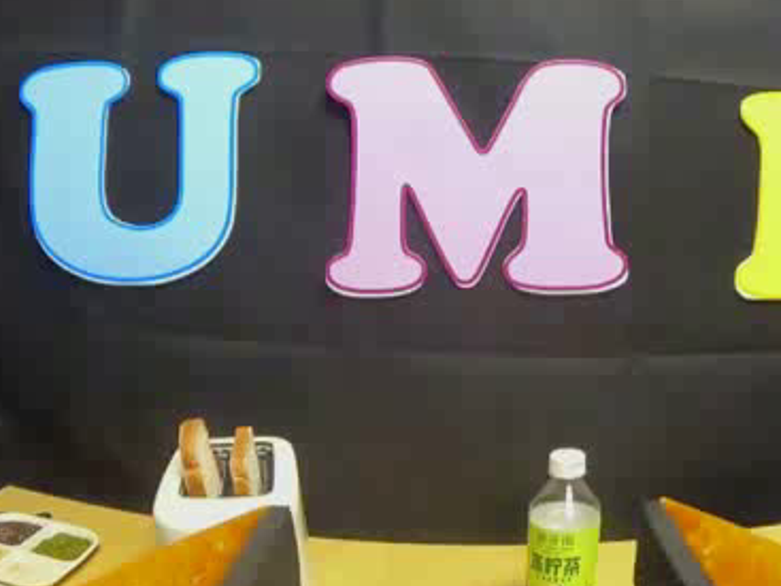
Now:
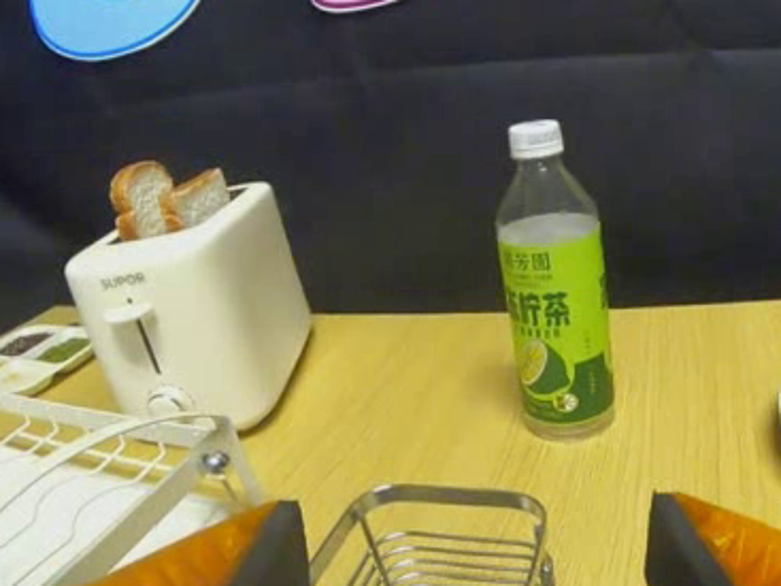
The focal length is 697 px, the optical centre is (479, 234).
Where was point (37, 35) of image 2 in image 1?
[34, 235]
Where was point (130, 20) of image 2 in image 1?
[141, 253]
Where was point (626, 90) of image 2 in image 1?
[574, 386]
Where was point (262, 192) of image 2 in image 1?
[287, 449]
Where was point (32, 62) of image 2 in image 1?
[21, 258]
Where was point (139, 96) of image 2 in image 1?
[133, 322]
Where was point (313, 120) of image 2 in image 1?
[307, 381]
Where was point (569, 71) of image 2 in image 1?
[531, 367]
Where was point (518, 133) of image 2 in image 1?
[557, 458]
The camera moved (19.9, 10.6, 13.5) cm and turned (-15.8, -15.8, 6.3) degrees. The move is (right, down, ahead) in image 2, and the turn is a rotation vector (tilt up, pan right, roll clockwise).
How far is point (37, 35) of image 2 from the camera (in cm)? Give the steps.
Same point in image 1: (34, 235)
Lens distortion: too large to triangulate
Depth ≈ 69.7 cm
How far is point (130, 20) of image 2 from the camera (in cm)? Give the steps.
Same point in image 1: (141, 253)
Lens distortion: too large to triangulate
Depth ≈ 66.7 cm
